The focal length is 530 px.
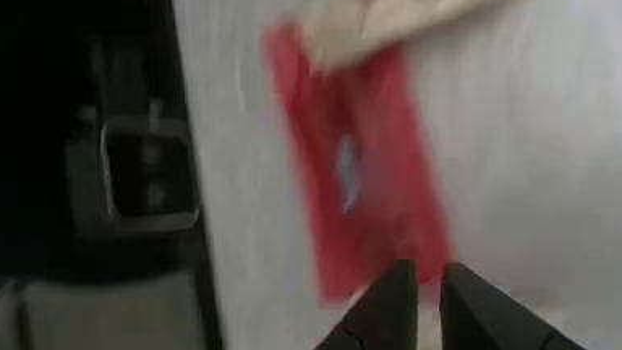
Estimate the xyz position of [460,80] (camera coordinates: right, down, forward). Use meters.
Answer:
(0.053, -0.034, 0.182)

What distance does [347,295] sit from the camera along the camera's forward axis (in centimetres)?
19.8

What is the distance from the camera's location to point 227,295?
0.784 ft

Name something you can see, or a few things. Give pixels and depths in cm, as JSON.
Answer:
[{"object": "packet", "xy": [357, 179], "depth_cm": 19.7}]

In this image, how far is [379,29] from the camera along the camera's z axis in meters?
0.176

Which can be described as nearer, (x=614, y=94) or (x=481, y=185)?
(x=614, y=94)

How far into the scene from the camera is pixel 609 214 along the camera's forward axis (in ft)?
0.508

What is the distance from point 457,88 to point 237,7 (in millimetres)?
108

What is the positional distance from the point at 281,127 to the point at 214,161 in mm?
39

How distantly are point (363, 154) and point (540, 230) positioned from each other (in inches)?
2.71

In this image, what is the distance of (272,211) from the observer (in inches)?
8.89

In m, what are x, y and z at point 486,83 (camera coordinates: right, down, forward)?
(0.061, -0.032, 0.177)

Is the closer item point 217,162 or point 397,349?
point 397,349

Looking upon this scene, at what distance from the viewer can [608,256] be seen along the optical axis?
0.155 meters

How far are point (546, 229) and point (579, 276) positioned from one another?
1.8 centimetres

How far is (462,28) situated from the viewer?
0.182 m

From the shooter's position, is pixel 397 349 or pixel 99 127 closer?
pixel 397 349

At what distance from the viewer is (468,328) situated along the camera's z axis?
79 mm
